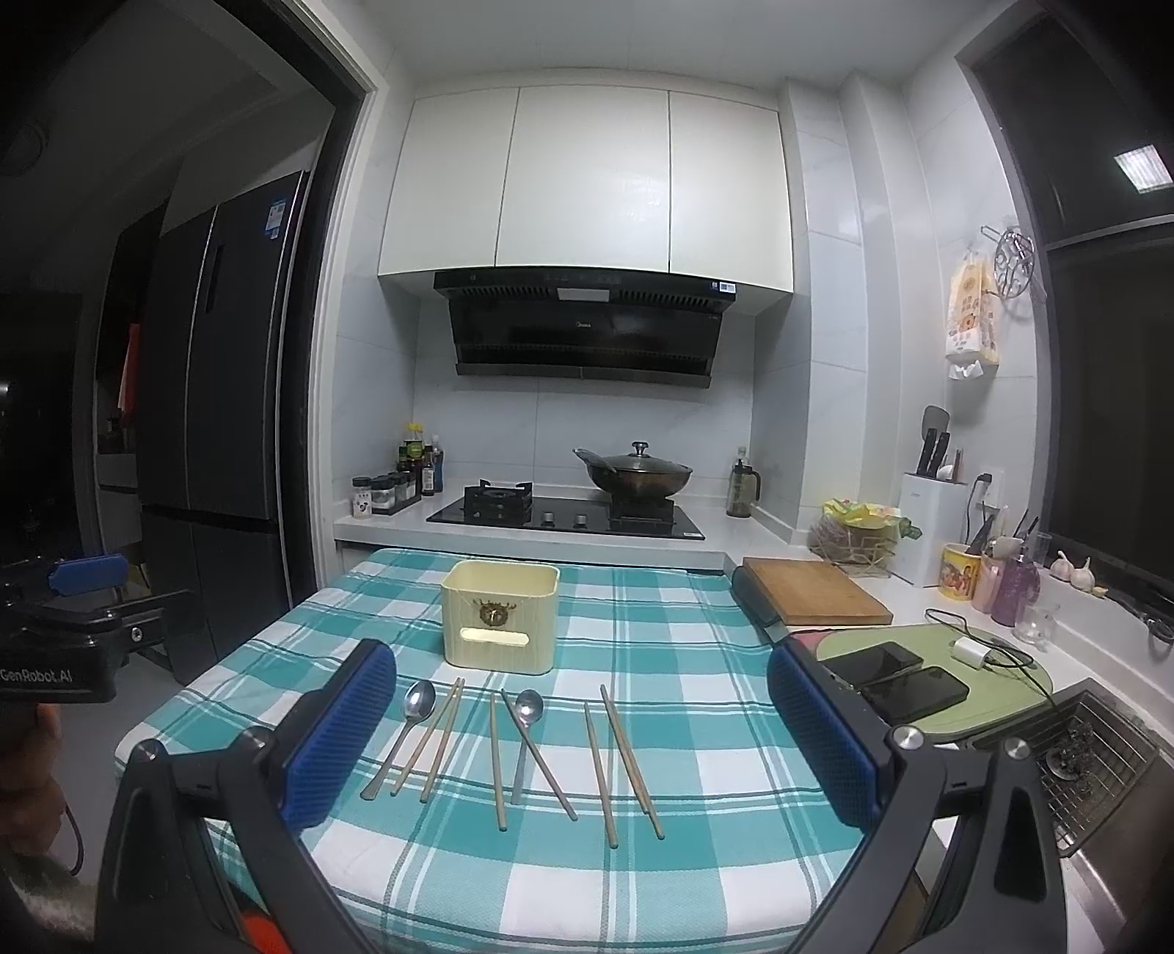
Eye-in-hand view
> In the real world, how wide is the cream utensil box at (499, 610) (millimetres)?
approx. 158 millimeters
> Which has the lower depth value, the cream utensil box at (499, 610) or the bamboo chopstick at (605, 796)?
the bamboo chopstick
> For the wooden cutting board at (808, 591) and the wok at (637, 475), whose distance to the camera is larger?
the wok
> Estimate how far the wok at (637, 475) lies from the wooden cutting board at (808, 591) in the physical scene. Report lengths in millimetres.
approx. 591 millimeters
